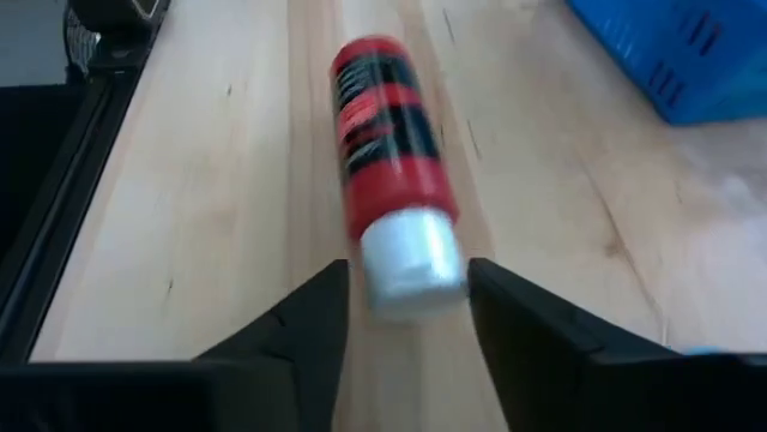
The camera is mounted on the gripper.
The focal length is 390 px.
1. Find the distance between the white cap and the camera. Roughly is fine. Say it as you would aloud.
Nine centimetres
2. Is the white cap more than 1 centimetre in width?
Yes
